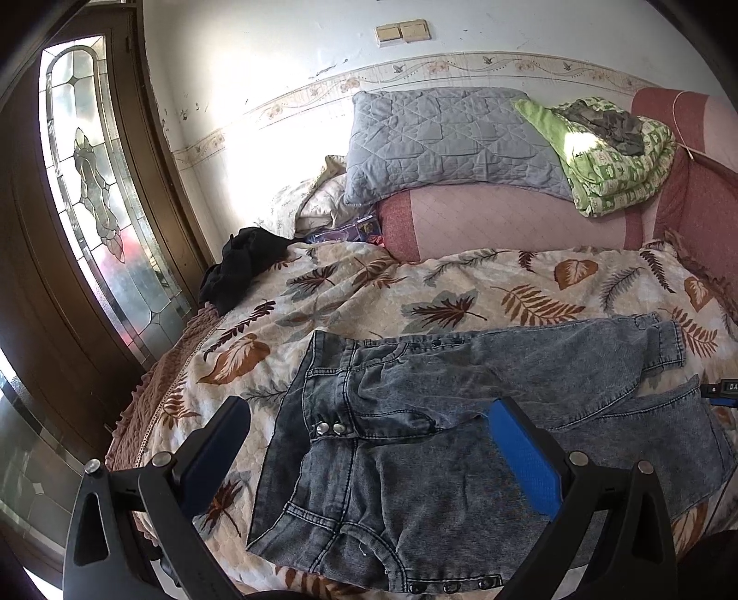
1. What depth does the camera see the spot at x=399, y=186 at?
26.5 in
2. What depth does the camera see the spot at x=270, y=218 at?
30.4 in
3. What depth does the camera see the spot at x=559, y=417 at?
10.3 in
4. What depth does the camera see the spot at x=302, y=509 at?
9.5 in
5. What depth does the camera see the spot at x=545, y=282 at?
19.6 in
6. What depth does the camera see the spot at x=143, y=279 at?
33.0 in
